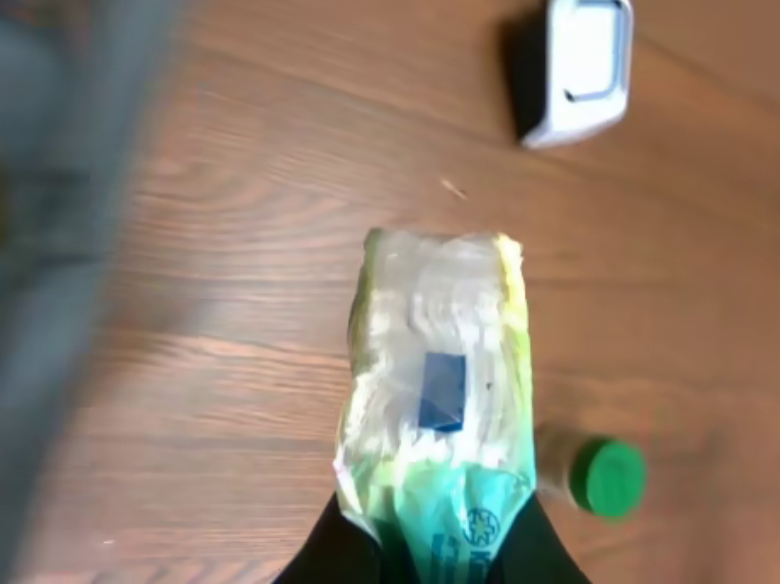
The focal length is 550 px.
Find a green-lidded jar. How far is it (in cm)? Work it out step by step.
Pixel: (592, 466)
Endpoints: (579, 506), (597, 435)
Span in pixels = √((597 − 579)² + (506 − 435)²) = 73 px
Actual span ≈ 6.0 cm
Depth = focal length × actual span / span in pixels = 550 × 6.0 / 73 = 45.2 cm
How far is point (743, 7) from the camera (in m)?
0.534
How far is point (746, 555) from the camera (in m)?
0.674
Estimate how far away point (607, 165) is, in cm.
58.1
